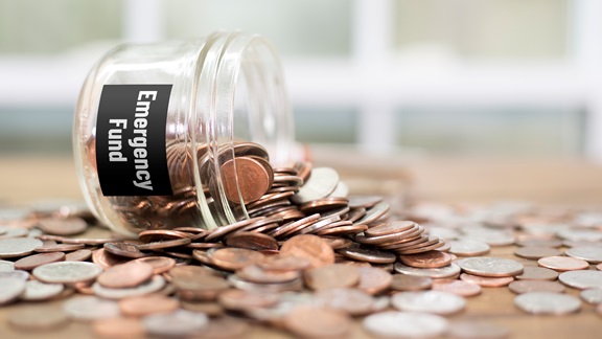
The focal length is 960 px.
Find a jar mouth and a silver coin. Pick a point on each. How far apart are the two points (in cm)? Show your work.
Jar mouth: at (223, 120), depth: about 34.6 cm
Silver coin: at (429, 301), depth: about 30.1 cm
Difference across the image: about 9.0 cm
Depth difference = 34.6 - 30.1 = 4.5 cm
Total distance = sqrt(difference across the image^2 + depth difference^2) = sqrt(9.0^2 + 4.5^2) = 10.1 cm
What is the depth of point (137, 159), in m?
0.341
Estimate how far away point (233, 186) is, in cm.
34.4
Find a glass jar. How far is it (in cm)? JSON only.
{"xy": [180, 131], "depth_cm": 34.5}
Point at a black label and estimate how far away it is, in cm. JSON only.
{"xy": [133, 140], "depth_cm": 34.1}
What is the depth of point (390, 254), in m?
0.338
